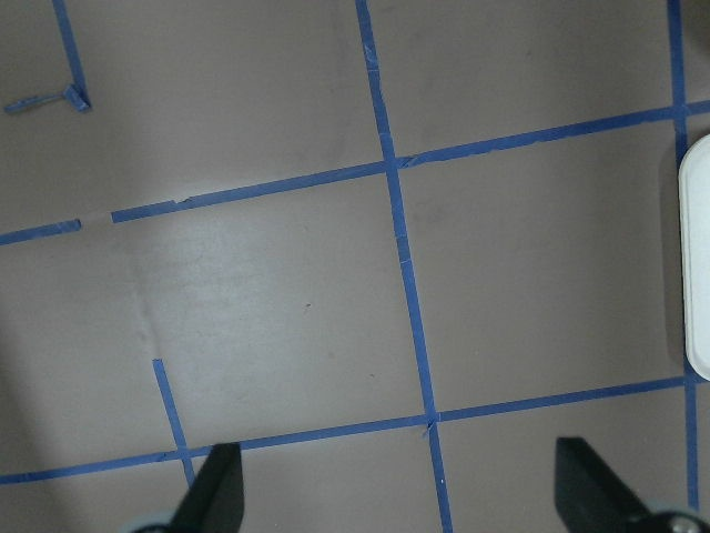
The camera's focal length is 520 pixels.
Prompt: More than 10 inches between the camera and point (305,464)? Return JSON.
Response: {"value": true}

Prompt: What is the distance between the camera and point (285,318)? I need it in inches. Return JSON.
Response: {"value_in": 18.6}

Prompt: What depth would a depth sensor at the camera report for point (321,51)? I need it in inches. Return JSON.
Response: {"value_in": 16.5}

Prompt: Please tell me the depth of point (3,120) as seen from the camera. I need it in inches. Return JSON.
Response: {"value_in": 17.3}

